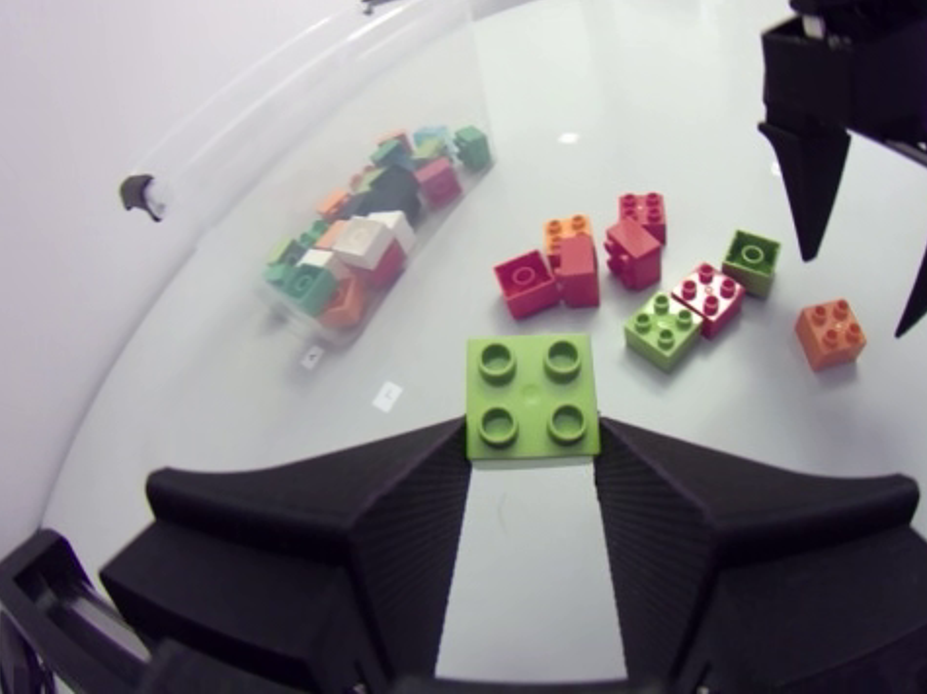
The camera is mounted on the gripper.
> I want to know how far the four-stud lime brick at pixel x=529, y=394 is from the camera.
101mm
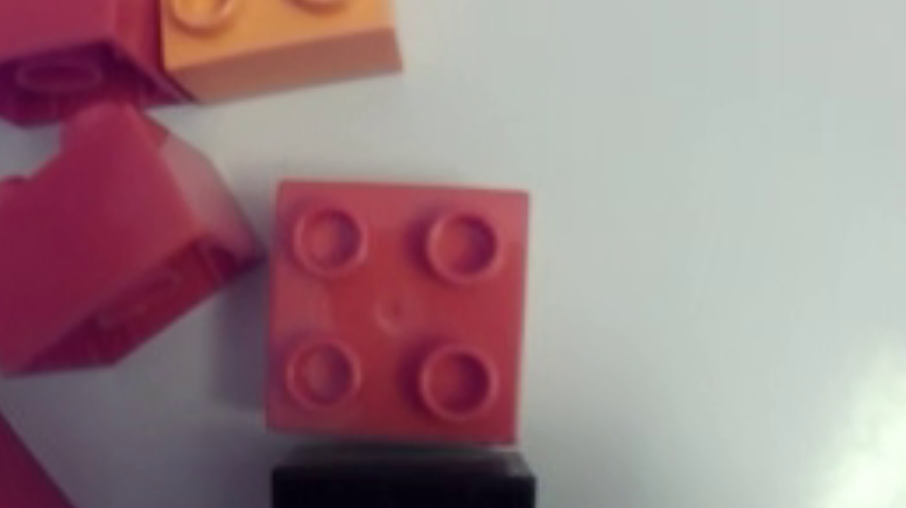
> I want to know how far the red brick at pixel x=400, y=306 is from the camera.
96mm
